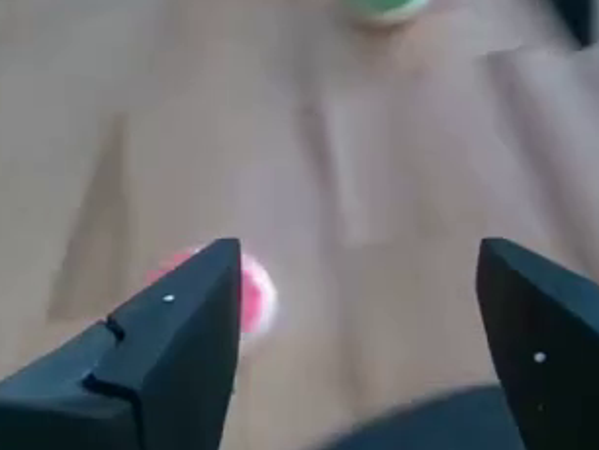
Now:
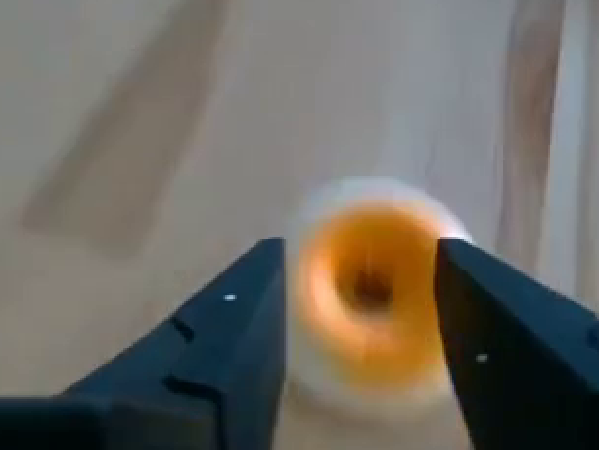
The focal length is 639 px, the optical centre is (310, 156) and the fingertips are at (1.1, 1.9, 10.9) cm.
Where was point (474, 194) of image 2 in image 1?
[303, 225]
